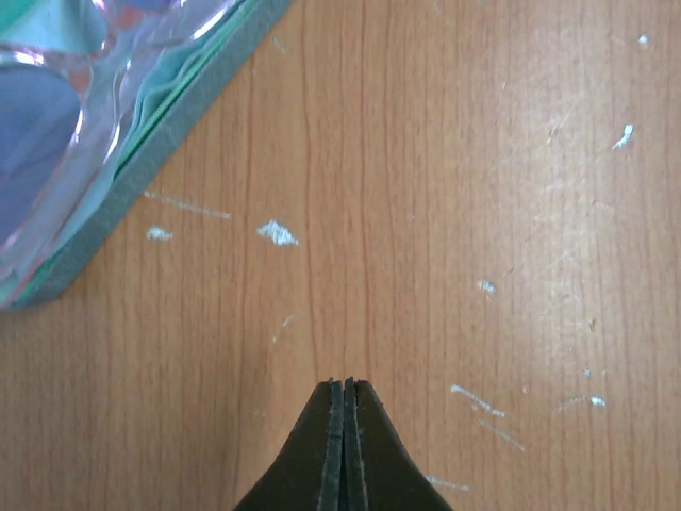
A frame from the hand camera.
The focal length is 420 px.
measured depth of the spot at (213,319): 135 mm
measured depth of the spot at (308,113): 136 mm
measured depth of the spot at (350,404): 85 mm
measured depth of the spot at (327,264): 136 mm
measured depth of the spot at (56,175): 117 mm
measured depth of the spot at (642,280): 139 mm
